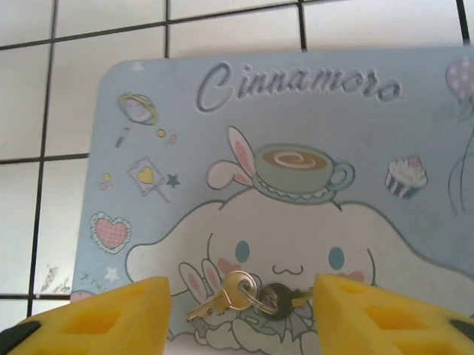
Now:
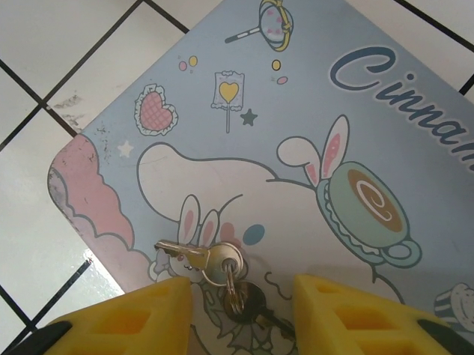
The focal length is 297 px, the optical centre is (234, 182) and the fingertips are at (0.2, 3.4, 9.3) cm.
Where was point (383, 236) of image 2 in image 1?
[320, 176]
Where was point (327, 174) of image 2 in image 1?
[252, 171]
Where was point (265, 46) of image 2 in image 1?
[144, 128]
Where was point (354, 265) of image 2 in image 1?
[322, 212]
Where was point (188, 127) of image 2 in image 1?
[140, 222]
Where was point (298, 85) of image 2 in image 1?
[185, 133]
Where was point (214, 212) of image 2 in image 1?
[205, 261]
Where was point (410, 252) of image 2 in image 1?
[345, 171]
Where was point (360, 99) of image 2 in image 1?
[230, 107]
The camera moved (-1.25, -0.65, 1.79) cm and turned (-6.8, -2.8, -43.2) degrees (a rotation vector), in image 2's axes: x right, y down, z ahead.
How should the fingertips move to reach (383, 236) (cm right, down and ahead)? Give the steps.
Match in image 1: (320, 176)
Lens distortion: small
Without the rotation = (320, 176) rotated by (6.8, 2.8, 43.2) degrees = (328, 210)
Disparity in x = 328 - 383 = -55 px
Pixels from centre = 328 - 234 = 94 px
Depth = (focal length × move right - pixels from centre × move ahead) / disparity = (297 × (-1.25) - 94 × 1.79) / (-55) = (-371.25 - 168.26) / (-55) = -539.51 / (-55) = 9.8 cm
Right of the camera = (x - centre x) × depth / focal length = (383 - 234) × 9.8 / 297 = 4.9 cm
Down from the camera = (y - centre y) × depth / focal length = (236 - 182) × 9.8 / 297 = 1.8 cm
From the fingertips = (right, down, depth) - fingertips = (4.9, 1.8, 9.8) - (0.2, 3.4, 9.3) = (4.7, -1.6, 0.5) cm
If I closed now, would that point be between the fingertips? maybe
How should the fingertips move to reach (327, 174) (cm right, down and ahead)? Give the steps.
Match in image 1: (252, 171)
Lens distortion: small
Without the rotation = (252, 171) rotated by (6.8, 2.8, 43.2) degrees = (281, 159)
Disparity in x = 281 - 327 = -46 px
Pixels from centre = 281 - 234 = 47 px
Depth = (focal length × move right - pixels from centre × move ahead) / disparity = (297 × (-1.25) - 47 × 1.79) / (-46) = (-371.25 - 84.13) / (-46) = -455.38 / (-46) = 9.9 cm
Right of the camera = (x - centre x) × depth / focal length = (327 - 234) × 9.9 / 297 = 3.1 cm
Down from the camera = (y - centre y) × depth / focal length = (174 - 182) × 9.9 / 297 = -0.3 cm
From the fingertips = (right, down, depth) - fingertips = (3.1, -0.3, 9.9) - (0.2, 3.4, 9.3) = (2.9, -3.7, 0.6) cm
If I closed now, would that point be between the fingertips? no
